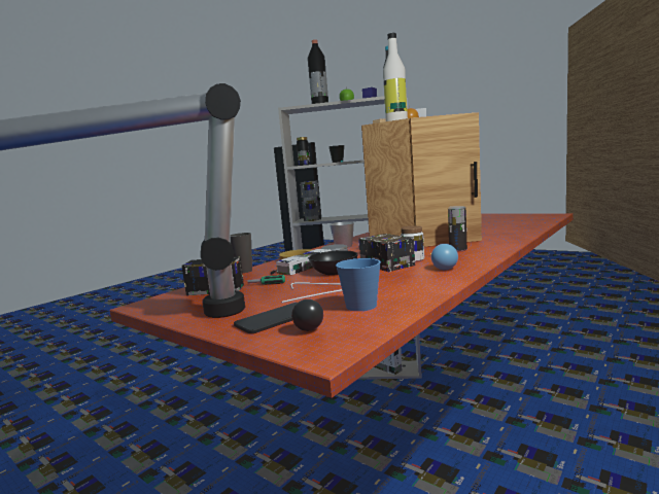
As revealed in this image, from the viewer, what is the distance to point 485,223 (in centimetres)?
175.7

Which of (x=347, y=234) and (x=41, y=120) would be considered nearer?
(x=41, y=120)

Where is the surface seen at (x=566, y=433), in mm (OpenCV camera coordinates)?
(976, 769, 1758)

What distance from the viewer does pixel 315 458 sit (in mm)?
1744

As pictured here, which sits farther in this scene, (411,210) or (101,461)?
(101,461)

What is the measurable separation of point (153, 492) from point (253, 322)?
1.266m

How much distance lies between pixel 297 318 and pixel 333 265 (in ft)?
1.233

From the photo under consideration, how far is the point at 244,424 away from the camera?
6.649 ft

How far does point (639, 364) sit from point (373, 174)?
190.0 centimetres

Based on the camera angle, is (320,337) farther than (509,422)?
No

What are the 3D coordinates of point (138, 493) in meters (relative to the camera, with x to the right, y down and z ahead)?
(-0.731, 0.944, 1.636)

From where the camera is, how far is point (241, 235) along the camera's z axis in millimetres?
1289

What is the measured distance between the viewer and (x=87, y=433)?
81.36 inches

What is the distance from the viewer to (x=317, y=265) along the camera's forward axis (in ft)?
3.654

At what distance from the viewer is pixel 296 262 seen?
46.83 inches

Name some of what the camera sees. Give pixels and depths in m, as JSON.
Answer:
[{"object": "bottle", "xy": [394, 83], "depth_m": 1.456}, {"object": "box", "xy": [388, 250], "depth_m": 1.111}, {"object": "cup", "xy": [359, 283], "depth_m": 0.818}]

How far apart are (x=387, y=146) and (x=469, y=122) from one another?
260 millimetres

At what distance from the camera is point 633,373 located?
217.3 centimetres
